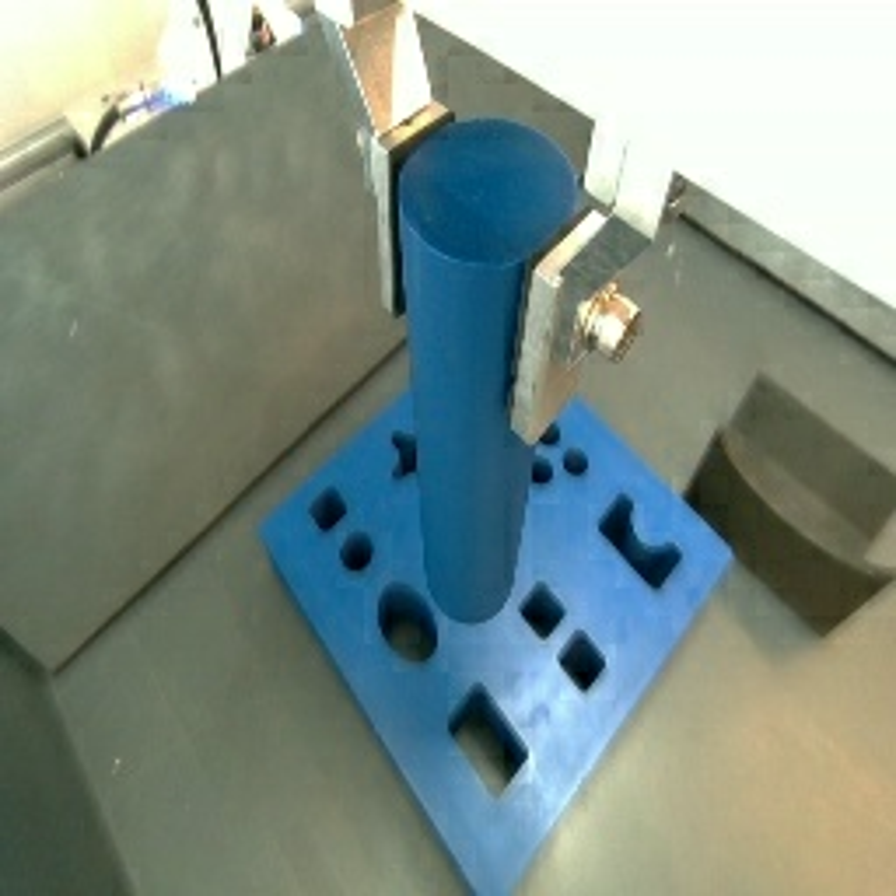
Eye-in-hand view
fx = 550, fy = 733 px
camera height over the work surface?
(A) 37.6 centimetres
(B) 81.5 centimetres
(A) 37.6 centimetres
